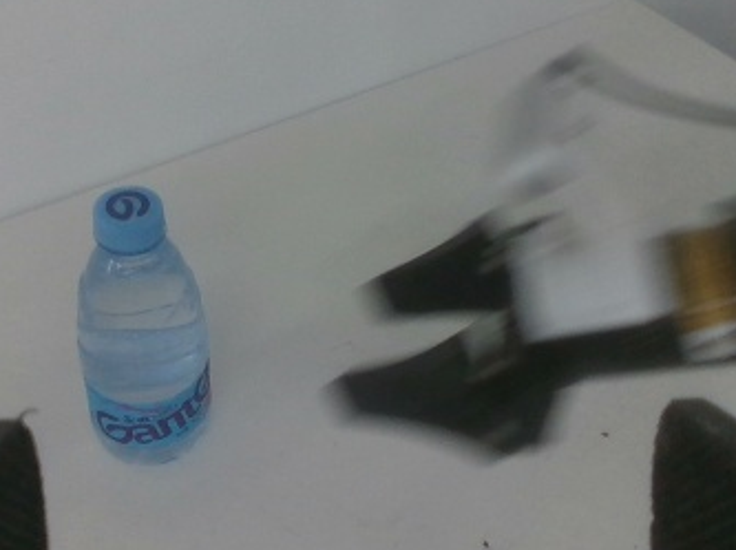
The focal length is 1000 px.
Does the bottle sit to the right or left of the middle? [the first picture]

Left.

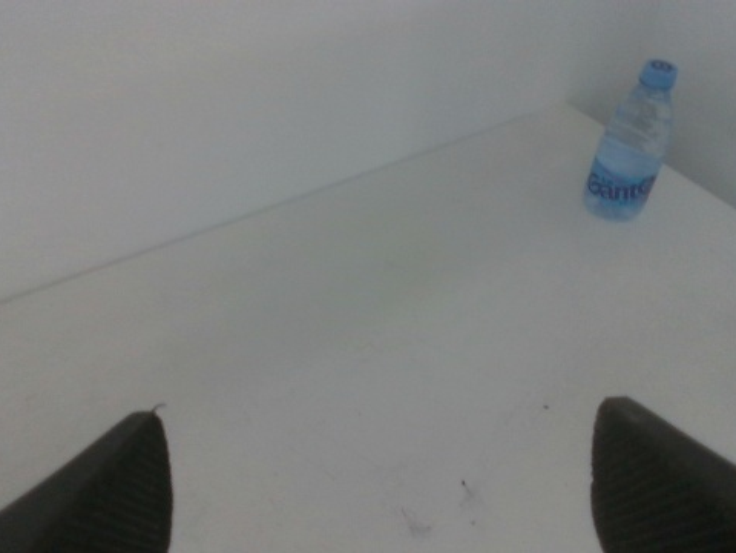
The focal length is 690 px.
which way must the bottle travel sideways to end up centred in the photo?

Left.

